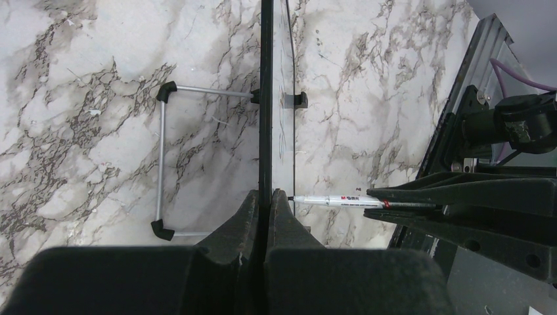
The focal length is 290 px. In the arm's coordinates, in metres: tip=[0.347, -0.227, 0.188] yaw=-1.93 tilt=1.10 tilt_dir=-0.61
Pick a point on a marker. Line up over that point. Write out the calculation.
Marker: pixel (351, 201)
Where the gripper would land: (202, 203)
Gap right in the image ≈ 0.097 m
Gap up in the image ≈ -0.001 m
Image right, in the arm's axes = (cos(yaw), sin(yaw)) = (cos(-1.93), sin(-1.93)) = (-0.352, -0.936)
Image up, in the arm's axes = (-sin(yaw), cos(yaw)) = (0.936, -0.352)
Move = gap right * image right + gap up * image up = 0.097 * (-0.352, -0.936) + (-0.001) * (0.936, -0.352) = (-0.035, -0.090) m
New position = tip + move = (0.347, -0.227) + (-0.035, -0.090) = (0.312, -0.317) m
Distance to move = sqrt((-0.035)^2 + (-0.090)^2) = 0.097 m
Lined up before moving (within 0.02 m)? 0.097 >= 0.02, so no
